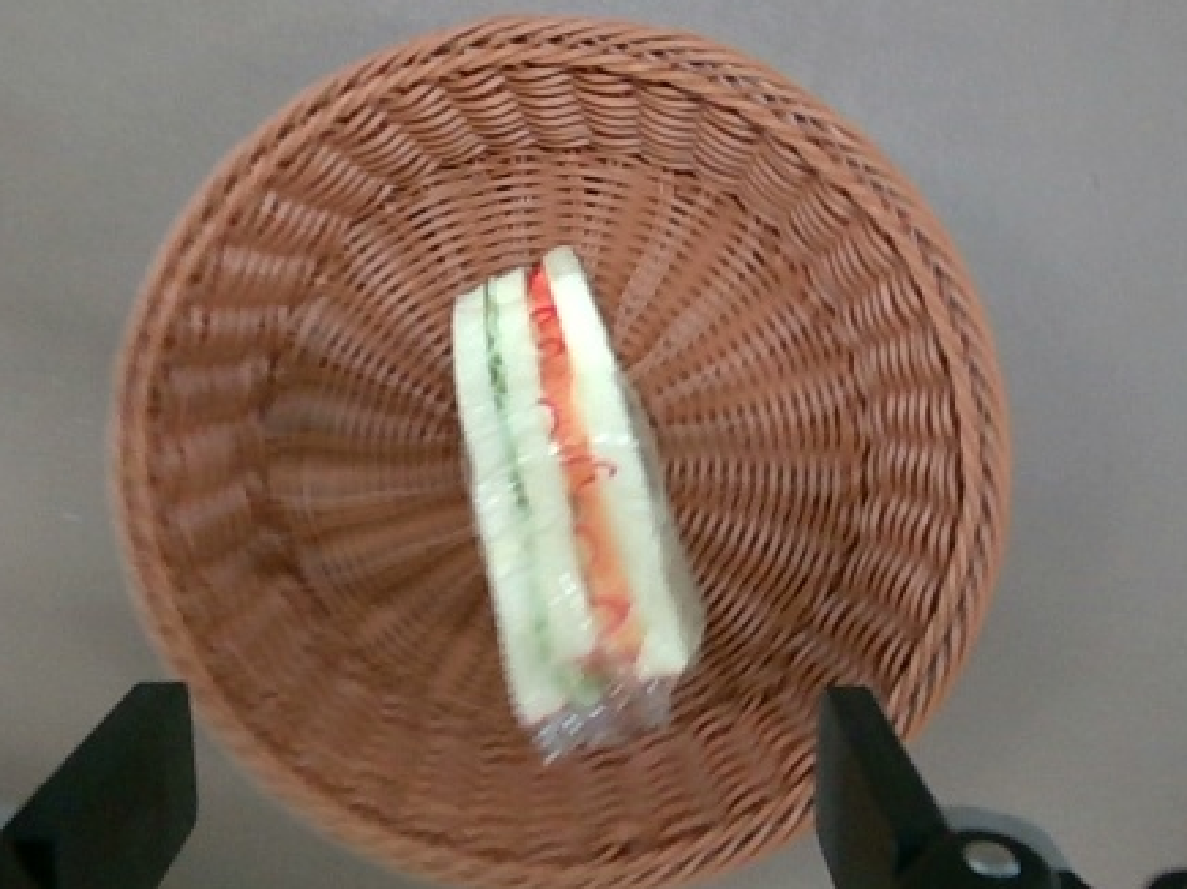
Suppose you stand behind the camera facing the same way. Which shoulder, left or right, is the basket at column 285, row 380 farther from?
right
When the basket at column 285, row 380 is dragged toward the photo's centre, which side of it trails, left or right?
left
